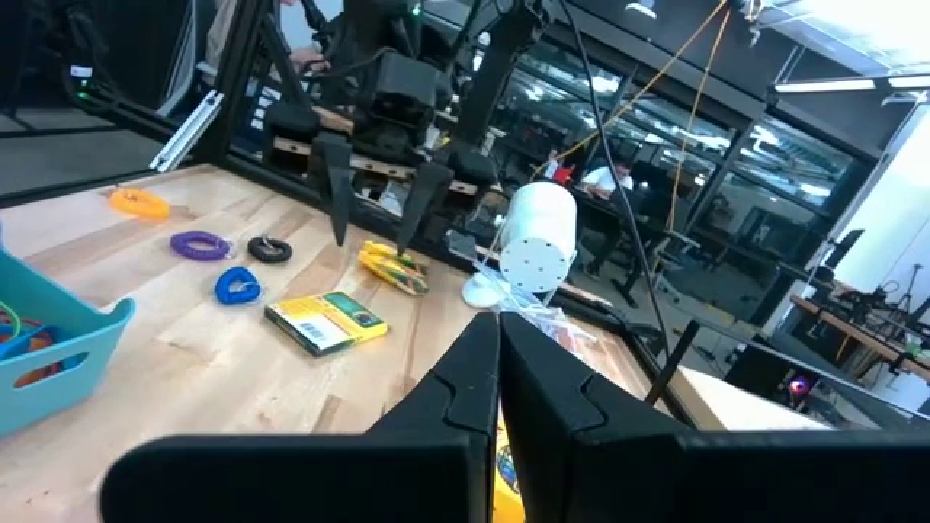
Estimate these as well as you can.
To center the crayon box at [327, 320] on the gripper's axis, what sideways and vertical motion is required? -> 139 millimetres left, 157 millimetres down.
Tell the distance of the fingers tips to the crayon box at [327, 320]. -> 366 millimetres.
